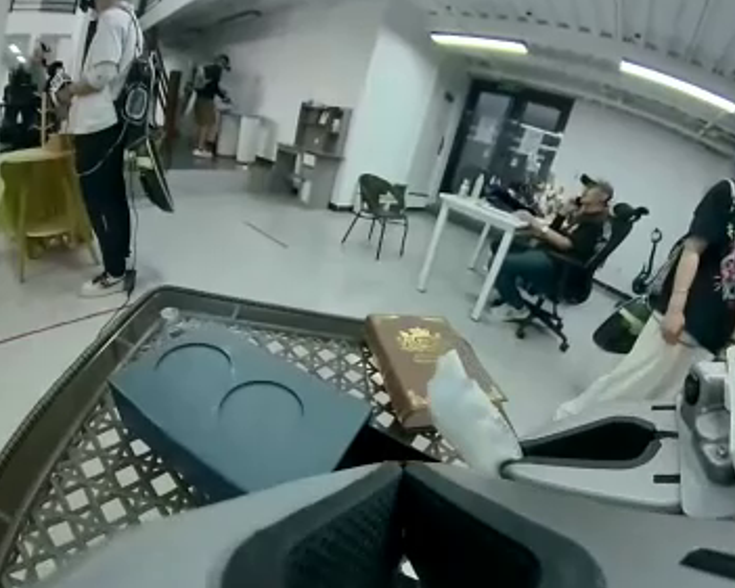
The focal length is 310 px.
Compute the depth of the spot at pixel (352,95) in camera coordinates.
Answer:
~3.54 meters
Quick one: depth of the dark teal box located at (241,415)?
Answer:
~0.27 meters
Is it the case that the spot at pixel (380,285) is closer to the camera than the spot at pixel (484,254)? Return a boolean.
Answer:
true
